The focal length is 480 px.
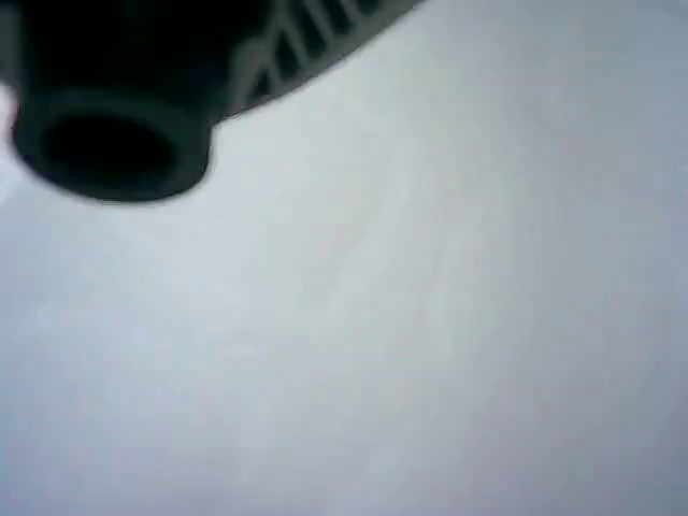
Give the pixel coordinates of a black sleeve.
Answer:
(108, 140)

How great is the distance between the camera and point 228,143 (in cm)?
21.1

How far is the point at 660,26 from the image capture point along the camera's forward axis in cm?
19.5

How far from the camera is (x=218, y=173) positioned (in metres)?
0.22

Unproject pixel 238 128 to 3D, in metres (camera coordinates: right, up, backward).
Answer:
(-0.051, 0.056, -0.209)

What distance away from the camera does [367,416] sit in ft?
0.84

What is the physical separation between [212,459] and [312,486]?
0.06m

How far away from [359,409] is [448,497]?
0.250 feet

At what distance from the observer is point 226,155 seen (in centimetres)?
21.3

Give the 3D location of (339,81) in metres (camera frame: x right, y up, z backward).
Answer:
(-0.007, 0.074, -0.203)

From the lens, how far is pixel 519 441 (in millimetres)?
260

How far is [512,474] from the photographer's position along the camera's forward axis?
10.52 inches

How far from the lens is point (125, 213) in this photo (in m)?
0.22
